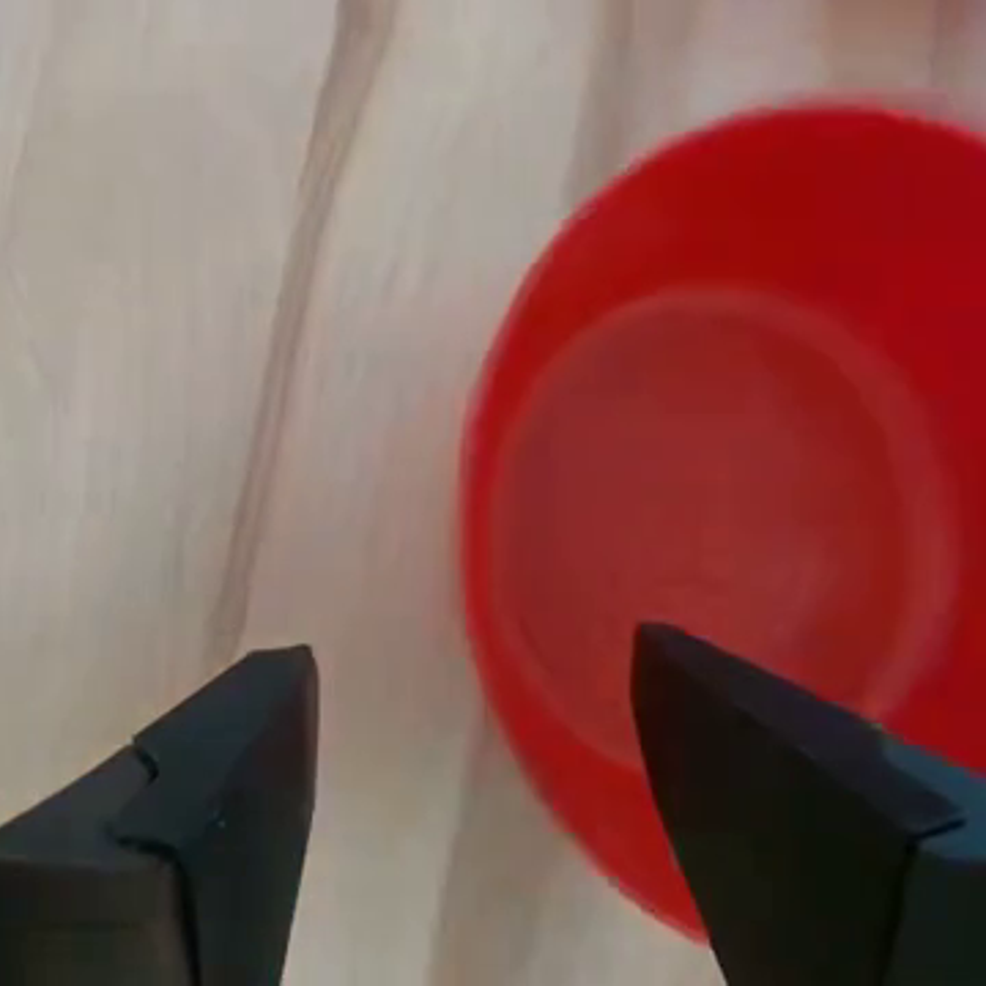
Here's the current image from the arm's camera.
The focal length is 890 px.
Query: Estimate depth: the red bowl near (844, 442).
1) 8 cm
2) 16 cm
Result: 2)
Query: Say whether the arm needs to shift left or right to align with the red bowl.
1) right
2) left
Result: 1)
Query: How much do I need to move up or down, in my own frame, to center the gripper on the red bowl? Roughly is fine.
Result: Up by 1 cm
